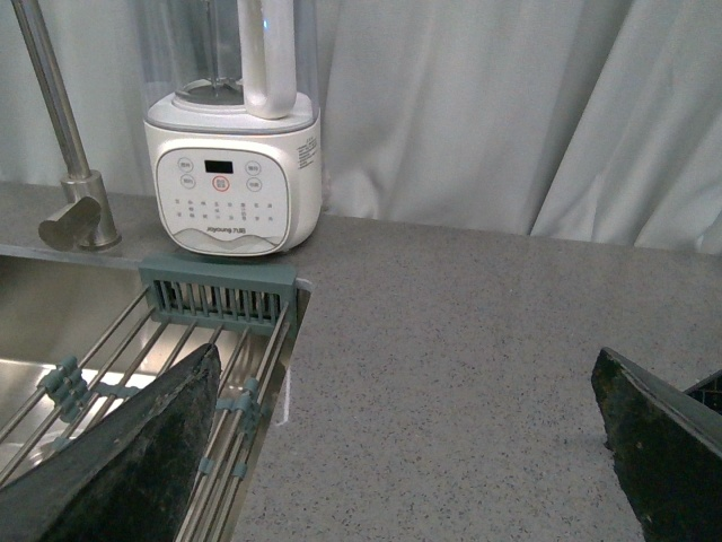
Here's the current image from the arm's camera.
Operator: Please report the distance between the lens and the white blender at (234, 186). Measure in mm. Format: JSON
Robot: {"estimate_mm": 494}
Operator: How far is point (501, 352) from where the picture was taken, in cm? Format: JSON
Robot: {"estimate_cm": 46.4}
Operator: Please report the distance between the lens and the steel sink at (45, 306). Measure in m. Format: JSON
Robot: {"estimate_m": 0.602}
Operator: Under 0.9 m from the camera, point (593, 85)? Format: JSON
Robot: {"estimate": true}
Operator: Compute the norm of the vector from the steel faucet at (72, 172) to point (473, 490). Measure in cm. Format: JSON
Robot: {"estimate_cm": 54.5}
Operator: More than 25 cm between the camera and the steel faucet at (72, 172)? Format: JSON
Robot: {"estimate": true}
